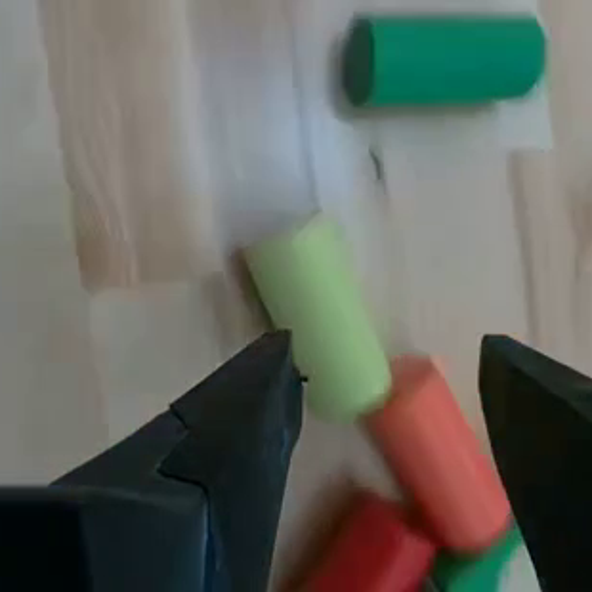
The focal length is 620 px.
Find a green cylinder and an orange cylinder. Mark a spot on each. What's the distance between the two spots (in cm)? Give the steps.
Green cylinder: at (447, 60), depth ≈ 19.3 cm
Orange cylinder: at (438, 451), depth ≈ 19.8 cm
Offset across the image ≈ 12.4 cm
Depth offset = 19.8 - 19.3 = 0.5 cm
Straight-line distance = √(offset across the image² + depth offset²) = √(12.4² + 0.5²) = 12.4 cm
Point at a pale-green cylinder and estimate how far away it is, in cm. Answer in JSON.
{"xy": [317, 317], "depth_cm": 18.4}
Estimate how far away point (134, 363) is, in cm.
19.6
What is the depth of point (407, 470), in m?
0.201
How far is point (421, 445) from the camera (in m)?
0.197
